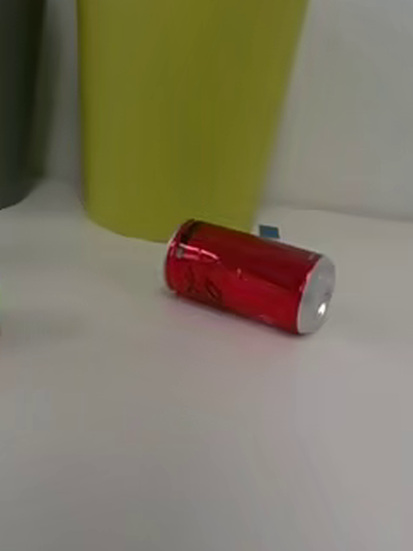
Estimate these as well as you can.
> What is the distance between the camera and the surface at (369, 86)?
around 69.6cm
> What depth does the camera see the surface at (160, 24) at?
around 50.3cm
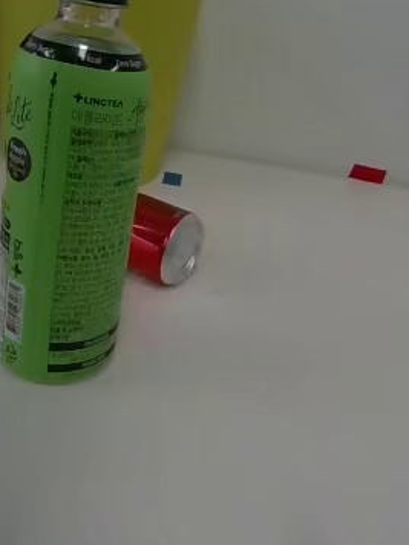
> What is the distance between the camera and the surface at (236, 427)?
around 31.2cm
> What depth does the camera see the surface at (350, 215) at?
around 61.7cm
